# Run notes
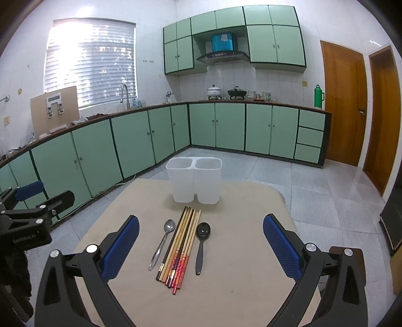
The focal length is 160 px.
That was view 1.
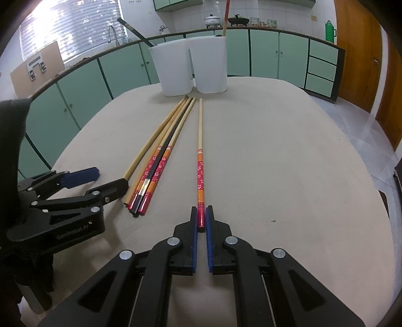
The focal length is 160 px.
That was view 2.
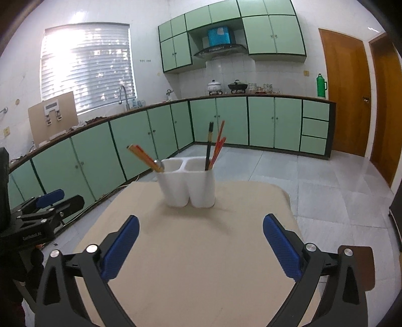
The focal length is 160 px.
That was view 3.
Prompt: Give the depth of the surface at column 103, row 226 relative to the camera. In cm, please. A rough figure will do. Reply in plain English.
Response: From the viewpoint of this photo, the surface at column 103, row 226 is 37cm away.

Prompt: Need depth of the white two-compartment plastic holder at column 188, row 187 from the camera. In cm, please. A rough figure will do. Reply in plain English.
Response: The distance from the camera to the white two-compartment plastic holder at column 188, row 187 is 38cm.

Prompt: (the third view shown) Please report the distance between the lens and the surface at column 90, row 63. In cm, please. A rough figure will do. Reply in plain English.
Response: The camera sees the surface at column 90, row 63 at a depth of 119cm.

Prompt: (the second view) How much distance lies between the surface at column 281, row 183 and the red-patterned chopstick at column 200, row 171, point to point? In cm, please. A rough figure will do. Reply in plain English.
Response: The Euclidean distance from the surface at column 281, row 183 to the red-patterned chopstick at column 200, row 171 measures 8cm.

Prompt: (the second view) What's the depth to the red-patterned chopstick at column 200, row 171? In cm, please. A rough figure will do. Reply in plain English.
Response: The red-patterned chopstick at column 200, row 171 has a depth from the camera of 15cm.

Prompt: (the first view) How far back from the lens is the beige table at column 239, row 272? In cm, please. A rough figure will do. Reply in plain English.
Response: Seen from the camera, the beige table at column 239, row 272 lies at a depth of 24cm.

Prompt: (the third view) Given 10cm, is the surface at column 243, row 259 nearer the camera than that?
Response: no

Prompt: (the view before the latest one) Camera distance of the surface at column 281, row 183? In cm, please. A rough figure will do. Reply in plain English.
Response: Relative to the camera, the surface at column 281, row 183 sits at a depth of 13cm.

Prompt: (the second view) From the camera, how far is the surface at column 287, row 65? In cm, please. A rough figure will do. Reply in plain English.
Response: The range from the camera to the surface at column 287, row 65 is 130cm.

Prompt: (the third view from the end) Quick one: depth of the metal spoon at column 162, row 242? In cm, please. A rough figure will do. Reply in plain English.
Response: The distance between the camera and the metal spoon at column 162, row 242 comes out to 32cm.

